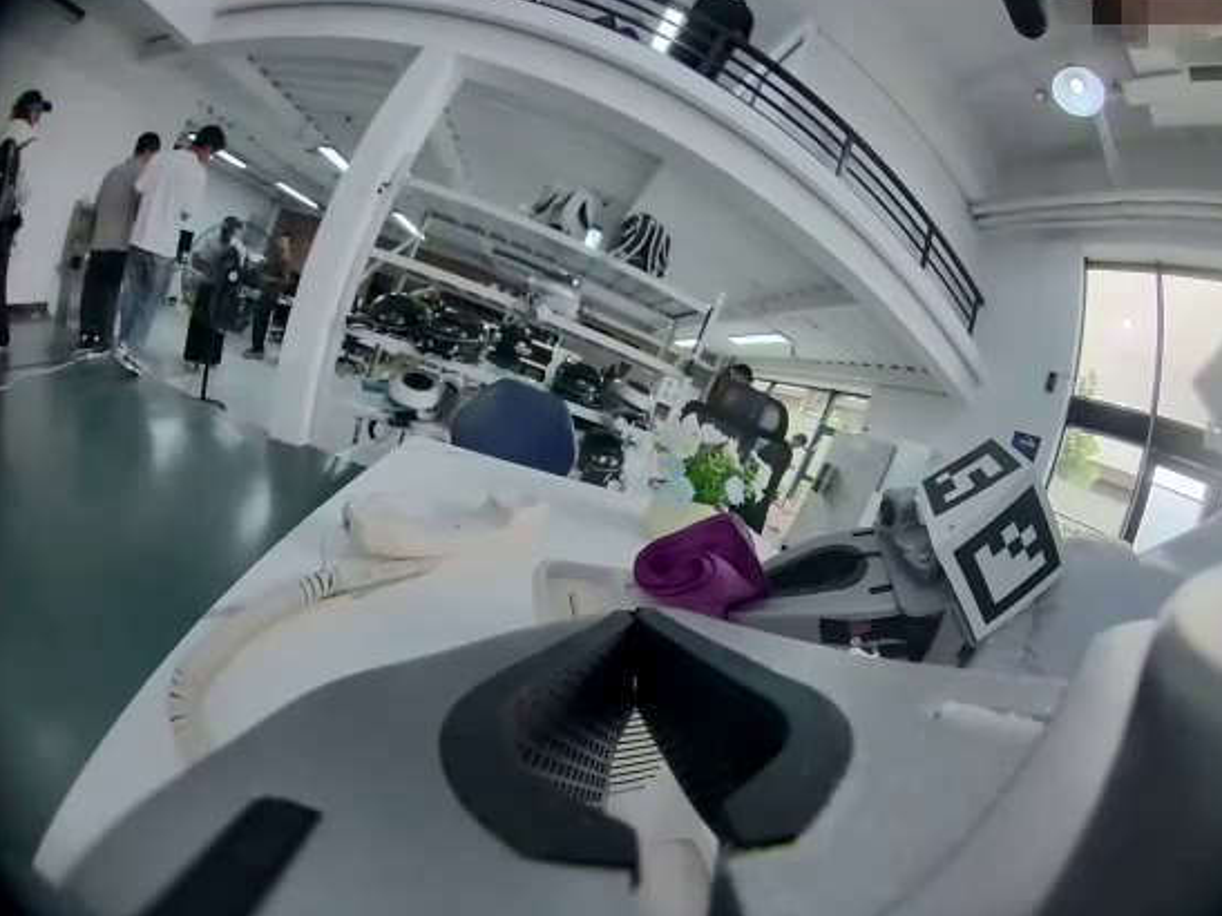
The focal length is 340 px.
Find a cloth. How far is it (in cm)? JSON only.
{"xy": [702, 561], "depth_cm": 19.5}
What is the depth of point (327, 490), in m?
1.29
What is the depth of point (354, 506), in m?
0.20
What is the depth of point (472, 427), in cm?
104.1
